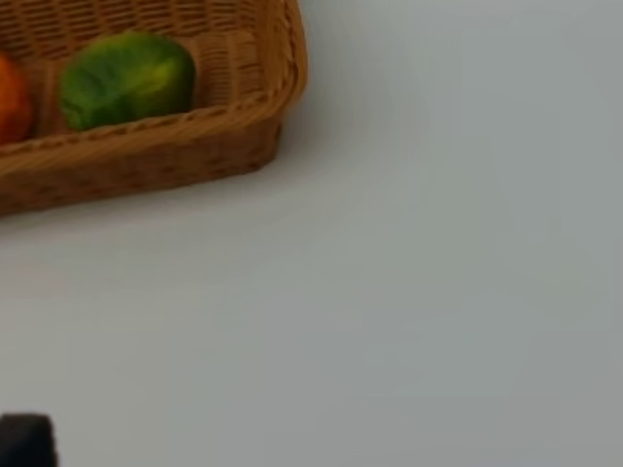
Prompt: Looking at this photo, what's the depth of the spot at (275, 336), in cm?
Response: 47.3 cm

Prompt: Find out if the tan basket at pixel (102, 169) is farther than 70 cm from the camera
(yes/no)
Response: no

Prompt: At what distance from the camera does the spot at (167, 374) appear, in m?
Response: 0.468 m

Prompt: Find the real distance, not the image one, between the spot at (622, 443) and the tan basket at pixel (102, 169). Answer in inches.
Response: 12.1 in

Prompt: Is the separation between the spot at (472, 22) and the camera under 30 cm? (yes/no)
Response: no

